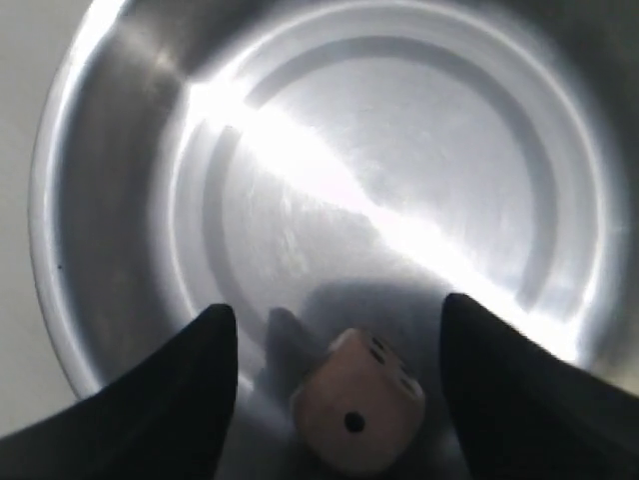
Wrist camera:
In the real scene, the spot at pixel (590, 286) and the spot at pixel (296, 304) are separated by 9 centimeters, point to point.
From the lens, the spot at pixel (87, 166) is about 14 centimeters away.
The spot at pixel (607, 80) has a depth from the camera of 14 centimeters.
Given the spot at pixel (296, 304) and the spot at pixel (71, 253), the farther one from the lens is the spot at pixel (296, 304).
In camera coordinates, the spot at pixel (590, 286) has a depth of 15 centimeters.
